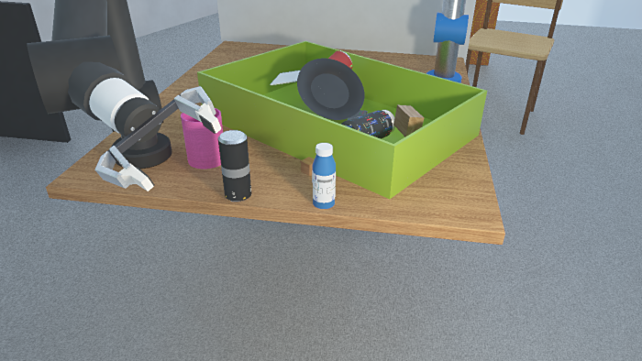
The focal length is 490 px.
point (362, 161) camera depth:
39.4 inches
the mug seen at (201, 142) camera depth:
41.6 inches
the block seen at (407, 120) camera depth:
41.7 inches
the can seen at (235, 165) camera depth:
36.7 inches
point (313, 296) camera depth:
66.4 inches
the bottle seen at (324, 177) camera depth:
36.3 inches
